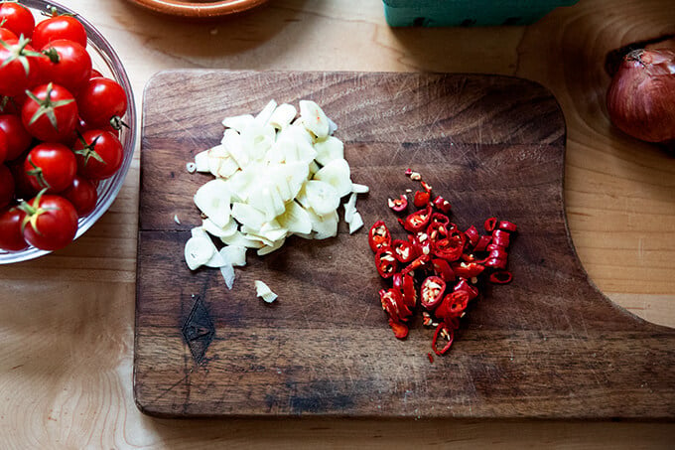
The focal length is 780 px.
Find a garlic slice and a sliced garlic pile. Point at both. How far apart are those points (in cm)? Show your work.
Garlic slice: pixel (214, 201), depth ≈ 39.5 cm
Sliced garlic pile: pixel (270, 186), depth ≈ 38.8 cm
Difference across the image ≈ 3.0 cm
Depth difference = 39.5 - 38.8 = 0.7 cm
Distance = √(difference across the image² + depth difference²) = √(3.0² + 0.7²) = 3.1 cm
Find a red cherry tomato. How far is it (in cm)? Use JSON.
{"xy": [50, 222], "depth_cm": 33.2}
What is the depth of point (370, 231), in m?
0.40
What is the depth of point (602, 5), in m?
0.44
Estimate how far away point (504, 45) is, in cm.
43.4
